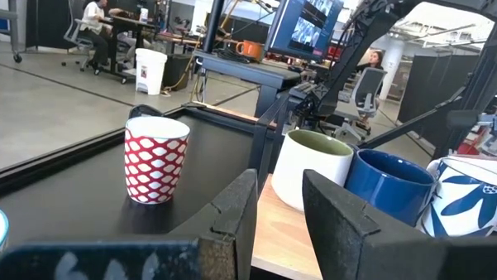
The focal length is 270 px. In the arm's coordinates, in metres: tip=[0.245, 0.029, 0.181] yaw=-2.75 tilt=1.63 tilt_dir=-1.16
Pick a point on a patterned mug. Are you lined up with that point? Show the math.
Patterned mug: pixel (471, 198)
Where the gripper would land if lowered vertically: below the image
Error right in the image: about 0.270 m
Error up in the image: about 0.188 m
Image right, in the arm's axes = (cos(yaw), sin(yaw)) = (cos(-2.75), sin(-2.75)) = (-0.924, -0.382)
Image up, in the arm's axes = (-sin(yaw), cos(yaw)) = (0.382, -0.924)
Move = error right * image right + error up * image up = 0.270 * (-0.924, -0.382) + 0.188 * (0.382, -0.924) = (-0.178, -0.277) m
Target = tip + move = (0.245, 0.029) + (-0.178, -0.277) = (0.067, -0.248) m
Length of the move = sqrt((-0.178)^2 + (-0.277)^2) = 0.329 m
Lined up (within 0.02 m)? 0.329 >= 0.02, so no
